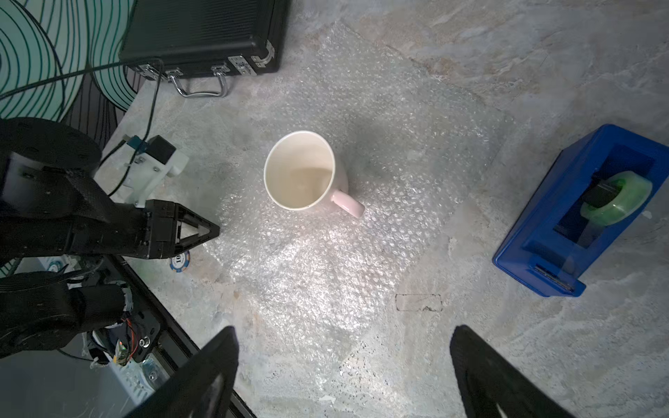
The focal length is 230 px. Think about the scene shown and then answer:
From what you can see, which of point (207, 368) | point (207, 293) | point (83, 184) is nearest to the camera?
point (207, 368)

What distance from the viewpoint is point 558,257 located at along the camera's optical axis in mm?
221

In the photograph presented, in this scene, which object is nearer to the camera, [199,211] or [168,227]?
[168,227]

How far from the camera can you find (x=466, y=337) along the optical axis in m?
0.09

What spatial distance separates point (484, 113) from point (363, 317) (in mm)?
294

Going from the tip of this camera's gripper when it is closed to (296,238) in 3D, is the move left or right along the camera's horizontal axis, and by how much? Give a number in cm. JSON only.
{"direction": "left", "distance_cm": 6.4}

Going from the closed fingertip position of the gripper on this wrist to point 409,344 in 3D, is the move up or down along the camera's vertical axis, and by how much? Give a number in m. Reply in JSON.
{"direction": "down", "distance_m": 0.107}

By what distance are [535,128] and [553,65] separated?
83mm

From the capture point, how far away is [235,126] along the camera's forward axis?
405mm

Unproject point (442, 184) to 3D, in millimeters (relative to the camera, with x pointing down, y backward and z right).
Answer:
(-27, -308, 134)

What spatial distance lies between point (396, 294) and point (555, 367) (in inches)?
6.90

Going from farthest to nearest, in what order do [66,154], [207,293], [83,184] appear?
[207,293] → [83,184] → [66,154]

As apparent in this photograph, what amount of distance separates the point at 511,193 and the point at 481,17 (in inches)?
9.45

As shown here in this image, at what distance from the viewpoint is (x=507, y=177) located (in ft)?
0.96

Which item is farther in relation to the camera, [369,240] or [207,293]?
[207,293]

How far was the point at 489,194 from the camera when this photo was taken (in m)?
0.29

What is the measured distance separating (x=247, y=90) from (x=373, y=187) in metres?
0.28

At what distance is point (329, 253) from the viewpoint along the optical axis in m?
0.33

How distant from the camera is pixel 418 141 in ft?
1.07

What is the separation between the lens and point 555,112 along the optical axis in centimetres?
29.0

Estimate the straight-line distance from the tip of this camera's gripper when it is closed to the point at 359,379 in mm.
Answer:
251

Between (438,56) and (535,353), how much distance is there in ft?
1.21

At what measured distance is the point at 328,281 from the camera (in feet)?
1.06

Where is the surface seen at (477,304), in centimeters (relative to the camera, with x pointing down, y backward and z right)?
(10.8, -27.7, 16.2)

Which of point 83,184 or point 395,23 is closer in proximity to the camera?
point 83,184

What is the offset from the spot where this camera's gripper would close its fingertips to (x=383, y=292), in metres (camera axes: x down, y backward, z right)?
(0.053, -0.209, 0.056)

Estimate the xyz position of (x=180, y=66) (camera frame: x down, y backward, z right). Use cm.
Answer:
(-22.9, -41.1, -28.2)
